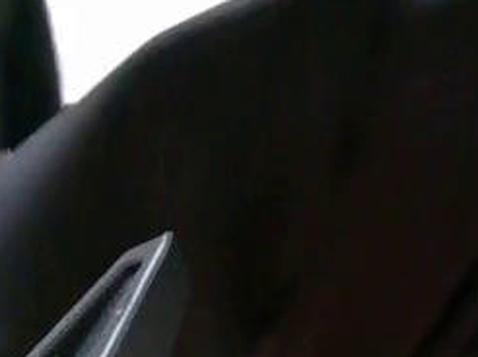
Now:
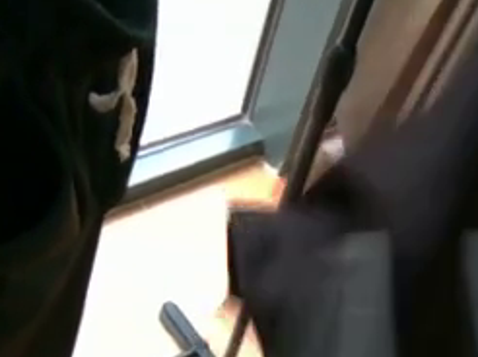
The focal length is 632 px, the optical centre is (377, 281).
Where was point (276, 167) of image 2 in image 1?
hidden
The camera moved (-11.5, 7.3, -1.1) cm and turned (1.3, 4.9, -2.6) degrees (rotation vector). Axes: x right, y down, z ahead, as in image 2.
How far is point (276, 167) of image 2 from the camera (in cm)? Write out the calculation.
In image 1: hidden, so can't triangulate
Estimated depth ≈ 162.5 cm
